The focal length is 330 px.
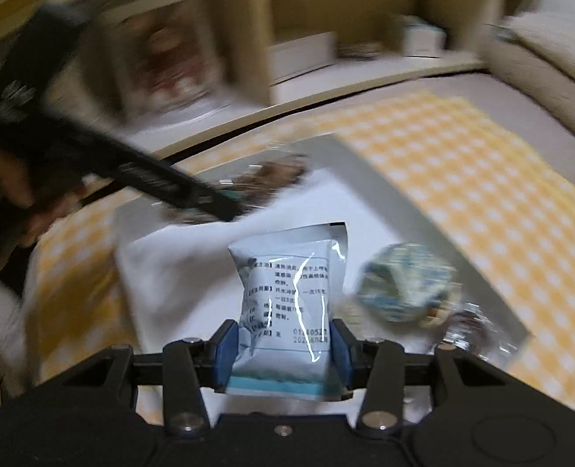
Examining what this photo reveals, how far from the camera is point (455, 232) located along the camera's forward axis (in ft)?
1.145

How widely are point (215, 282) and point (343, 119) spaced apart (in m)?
0.335

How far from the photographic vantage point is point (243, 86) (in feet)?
1.705

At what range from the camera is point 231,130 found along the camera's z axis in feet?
1.635

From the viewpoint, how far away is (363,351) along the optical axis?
0.097 meters

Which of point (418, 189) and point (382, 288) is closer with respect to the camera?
point (382, 288)

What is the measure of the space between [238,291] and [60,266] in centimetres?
23.2

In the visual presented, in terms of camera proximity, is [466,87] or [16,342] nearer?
[16,342]

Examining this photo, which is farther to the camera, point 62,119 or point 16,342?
point 16,342

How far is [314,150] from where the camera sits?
0.390 meters

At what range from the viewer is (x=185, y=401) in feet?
0.196

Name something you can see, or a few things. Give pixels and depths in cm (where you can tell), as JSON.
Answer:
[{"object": "patterned fabric ring", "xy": [404, 287]}, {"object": "checked cloth", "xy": [499, 185], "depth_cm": 40.1}, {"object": "wooden shelf", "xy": [252, 27], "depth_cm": 40.0}, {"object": "small white sachet", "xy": [288, 291], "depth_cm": 13.1}, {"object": "white box", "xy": [349, 168], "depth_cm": 38.0}, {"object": "crinkled silvery wrapper", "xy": [470, 331], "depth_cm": 25.2}]

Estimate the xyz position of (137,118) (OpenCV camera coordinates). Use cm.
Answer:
(-24.2, -18.9, 47.1)

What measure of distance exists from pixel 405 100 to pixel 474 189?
0.236m

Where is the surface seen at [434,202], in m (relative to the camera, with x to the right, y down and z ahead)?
(0.182, -0.040, 0.379)

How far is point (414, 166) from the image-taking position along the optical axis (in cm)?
42.4

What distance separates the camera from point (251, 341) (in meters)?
0.121

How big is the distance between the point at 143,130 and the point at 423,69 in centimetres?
57.3
